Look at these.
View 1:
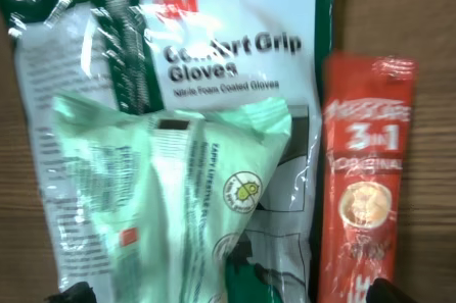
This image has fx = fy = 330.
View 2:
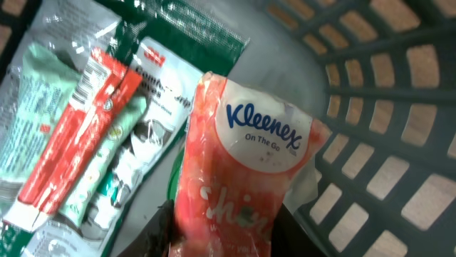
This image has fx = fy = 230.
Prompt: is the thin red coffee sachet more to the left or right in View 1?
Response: right

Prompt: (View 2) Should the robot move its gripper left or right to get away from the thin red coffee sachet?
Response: right

